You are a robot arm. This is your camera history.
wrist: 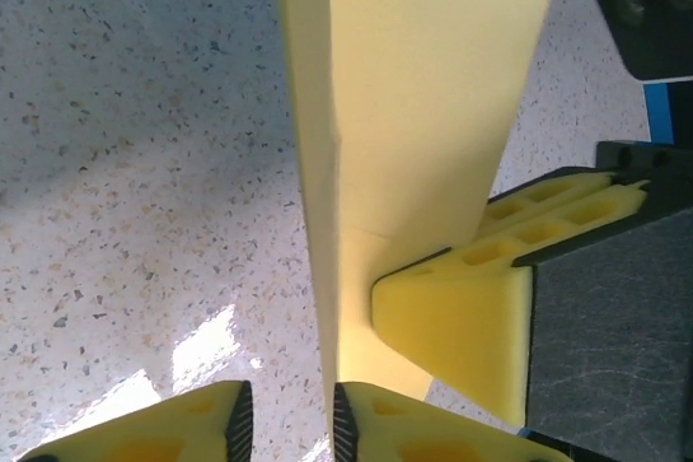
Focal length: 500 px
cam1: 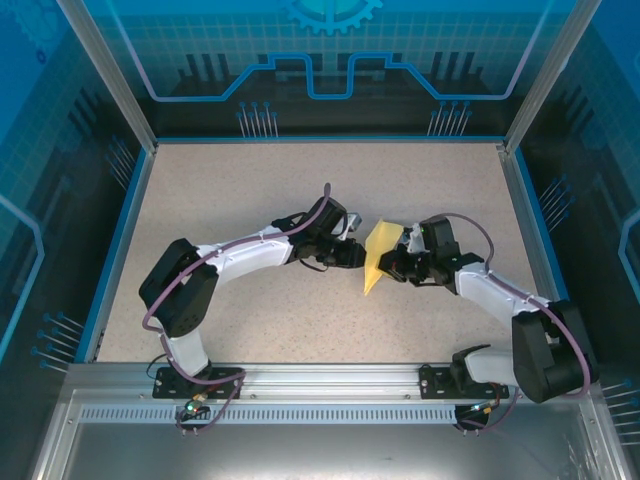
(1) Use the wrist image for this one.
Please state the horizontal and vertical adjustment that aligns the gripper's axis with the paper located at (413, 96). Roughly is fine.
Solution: 2 centimeters right; 5 centimeters up
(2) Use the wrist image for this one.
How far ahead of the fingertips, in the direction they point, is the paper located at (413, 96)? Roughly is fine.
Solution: 4 centimeters
